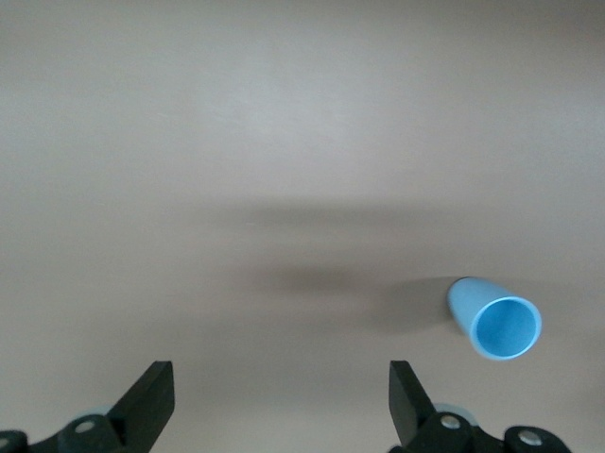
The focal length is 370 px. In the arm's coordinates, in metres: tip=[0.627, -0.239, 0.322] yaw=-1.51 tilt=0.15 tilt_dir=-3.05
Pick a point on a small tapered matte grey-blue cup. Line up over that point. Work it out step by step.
Small tapered matte grey-blue cup: at (501, 321)
Spot straight below the gripper: (296, 219)
Error right in the image ~ 0.257 m
Error up in the image ~ -0.125 m
Image right, in the arm's axes = (cos(yaw), sin(yaw)) = (cos(-1.51), sin(-1.51)) = (0.061, -0.998)
Image up, in the arm's axes = (-sin(yaw), cos(yaw)) = (0.998, 0.061)
Move = error right * image right + error up * image up = 0.257 * (0.061, -0.998) + (-0.125) * (0.998, 0.061) = (-0.109, -0.264) m
New position = tip + move = (0.627, -0.239) + (-0.109, -0.264) = (0.518, -0.503) m
Distance to move = sqrt((-0.109)**2 + (-0.264)**2) = 0.286 m
Lined up to begin with (within 0.02 m)? 0.286 >= 0.02, so no
